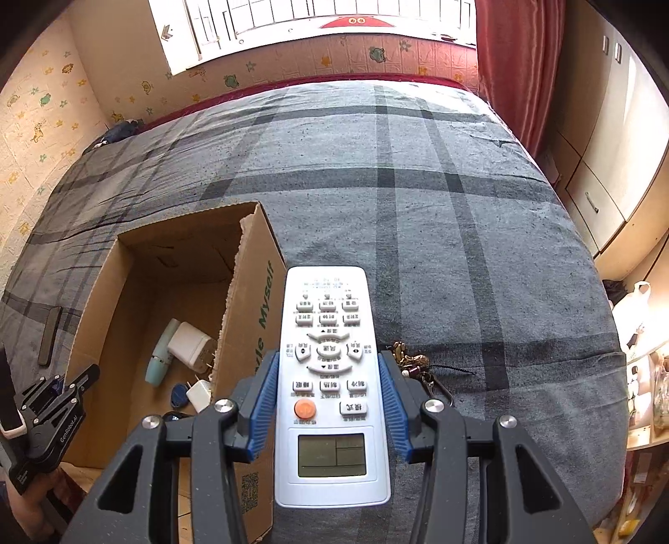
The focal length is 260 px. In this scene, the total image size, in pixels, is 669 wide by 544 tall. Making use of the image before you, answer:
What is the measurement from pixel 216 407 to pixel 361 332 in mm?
71

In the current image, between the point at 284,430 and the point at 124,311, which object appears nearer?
the point at 284,430

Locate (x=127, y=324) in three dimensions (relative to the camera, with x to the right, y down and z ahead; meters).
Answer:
(-0.265, 0.044, 0.258)

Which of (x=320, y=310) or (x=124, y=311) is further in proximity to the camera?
(x=124, y=311)

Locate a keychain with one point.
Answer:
[412,364]

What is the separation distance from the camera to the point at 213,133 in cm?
57.2

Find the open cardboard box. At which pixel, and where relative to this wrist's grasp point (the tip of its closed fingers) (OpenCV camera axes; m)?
[251, 293], offset (-0.063, -0.034, 0.067)

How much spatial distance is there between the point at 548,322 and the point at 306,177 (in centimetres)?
42.3

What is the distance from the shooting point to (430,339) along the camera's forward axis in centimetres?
24.8

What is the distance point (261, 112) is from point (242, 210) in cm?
56.4

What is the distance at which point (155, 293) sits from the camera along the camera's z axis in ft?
1.05

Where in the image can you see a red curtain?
[514, 63]

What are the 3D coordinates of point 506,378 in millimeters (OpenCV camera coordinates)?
(182, 91, 209)

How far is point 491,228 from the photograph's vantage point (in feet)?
1.02

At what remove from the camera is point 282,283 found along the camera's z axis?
275 millimetres

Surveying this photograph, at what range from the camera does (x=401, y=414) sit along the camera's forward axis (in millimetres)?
78

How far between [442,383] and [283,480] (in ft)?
0.64

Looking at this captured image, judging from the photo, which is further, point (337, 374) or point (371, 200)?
point (371, 200)

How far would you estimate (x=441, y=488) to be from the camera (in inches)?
1.74

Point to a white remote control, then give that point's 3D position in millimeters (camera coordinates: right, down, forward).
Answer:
(328, 377), at (-1, 38, 108)

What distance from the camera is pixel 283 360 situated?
0.370 ft
